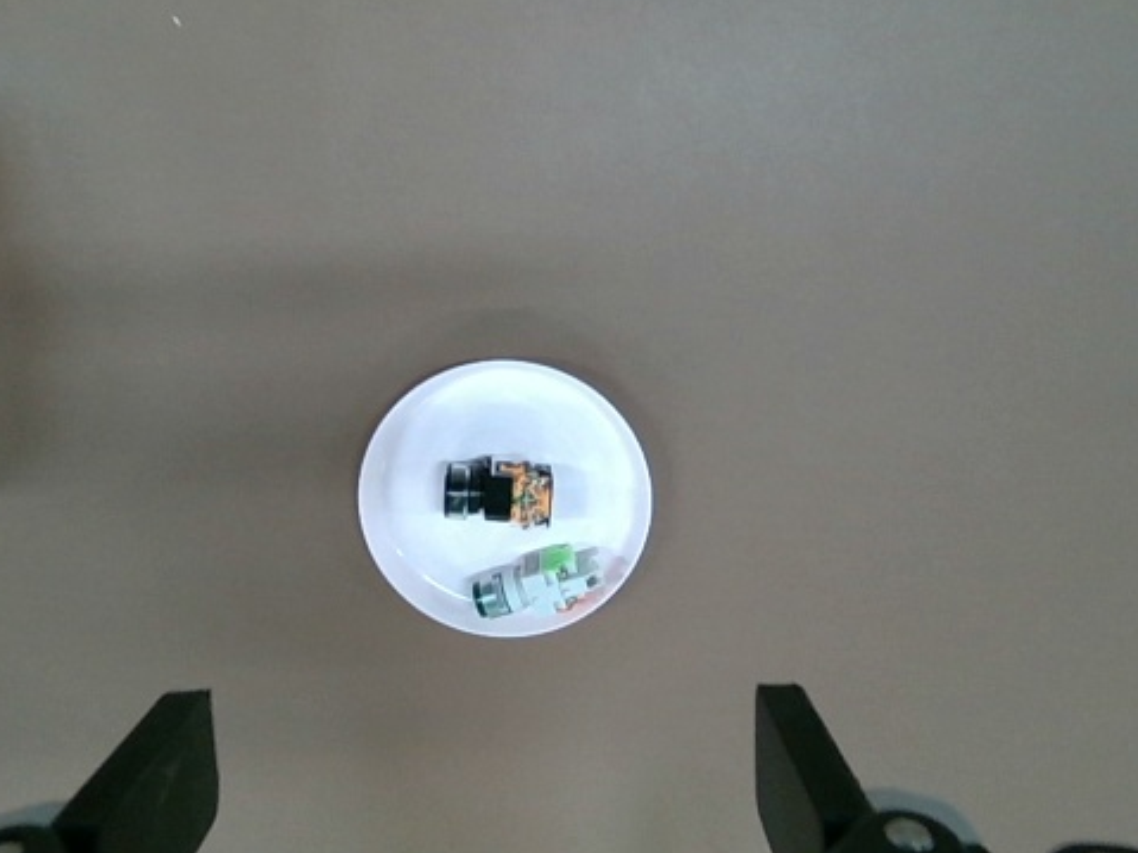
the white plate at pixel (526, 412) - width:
0.184 meters
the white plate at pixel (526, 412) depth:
0.579 meters
